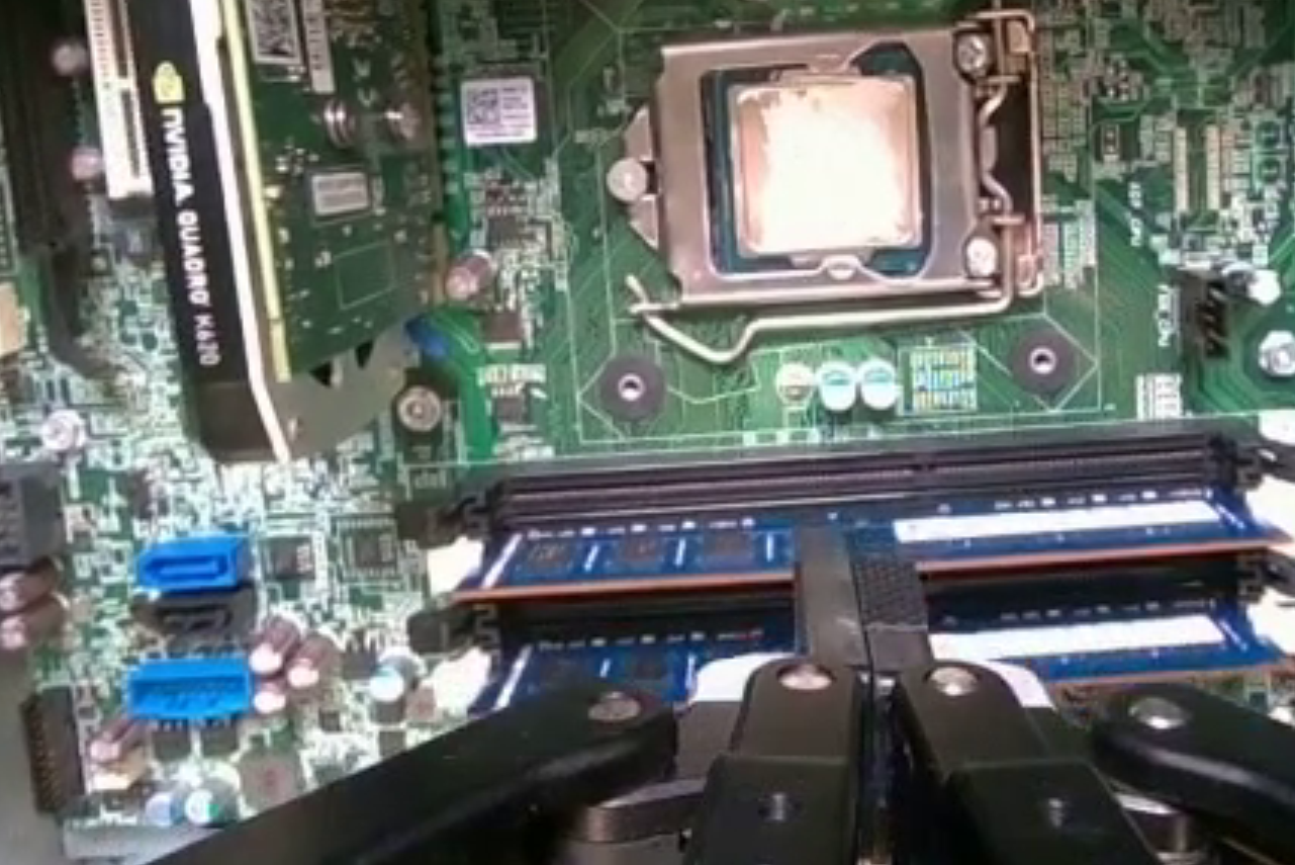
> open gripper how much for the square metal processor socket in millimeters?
32 mm
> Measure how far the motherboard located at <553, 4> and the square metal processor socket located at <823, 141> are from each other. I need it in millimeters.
53 mm
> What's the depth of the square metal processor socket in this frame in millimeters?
209 mm
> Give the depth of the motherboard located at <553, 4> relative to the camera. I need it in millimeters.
211 mm
